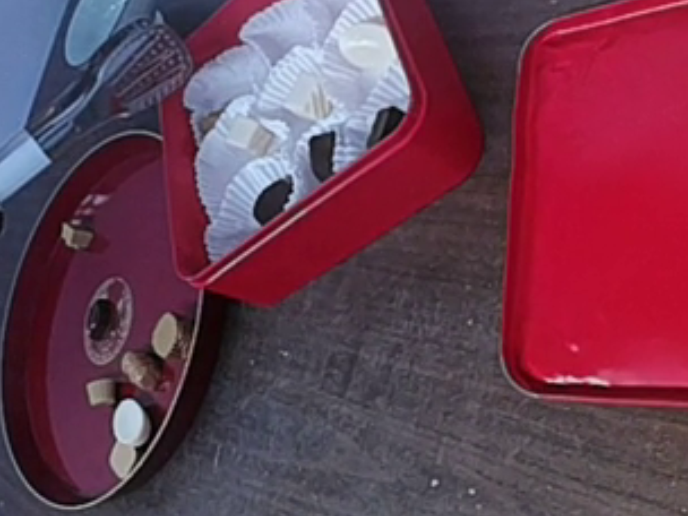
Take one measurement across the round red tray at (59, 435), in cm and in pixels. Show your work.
Real size ~ 30.1 cm
Opposite edges: (80, 507), (148, 133)
Size in the image = sqrt((148 - 80)**2 + (507 - 133)**2) = 380 px
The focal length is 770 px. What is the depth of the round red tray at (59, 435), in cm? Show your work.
Distance from the camera = focal length * real size / size in the image = 770 * 30.1 / 380 = 61.0 cm
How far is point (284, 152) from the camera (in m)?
0.47
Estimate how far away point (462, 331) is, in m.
0.36
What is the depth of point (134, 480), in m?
0.49
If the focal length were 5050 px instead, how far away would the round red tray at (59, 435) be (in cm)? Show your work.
Distance from the camera = focal length * real size / size in the image = 5050 * 30.1 / 380 = 400.0 cm
